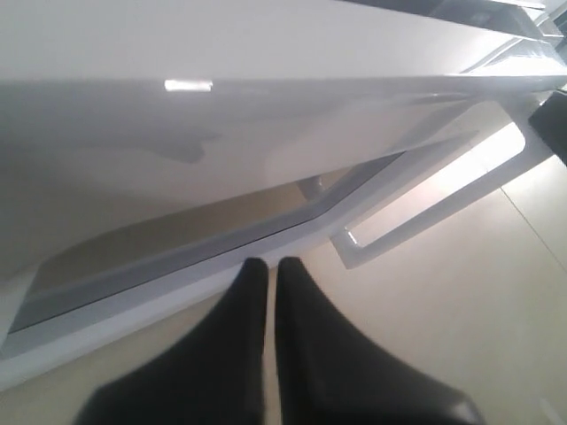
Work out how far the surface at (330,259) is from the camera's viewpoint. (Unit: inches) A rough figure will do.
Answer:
16 in
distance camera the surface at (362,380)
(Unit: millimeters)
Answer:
61 mm
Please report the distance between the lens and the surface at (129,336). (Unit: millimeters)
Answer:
274 mm
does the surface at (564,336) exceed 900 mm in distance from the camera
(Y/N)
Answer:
N
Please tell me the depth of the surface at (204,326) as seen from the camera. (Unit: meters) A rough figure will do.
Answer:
0.08 m
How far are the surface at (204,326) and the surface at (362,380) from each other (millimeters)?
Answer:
32 mm
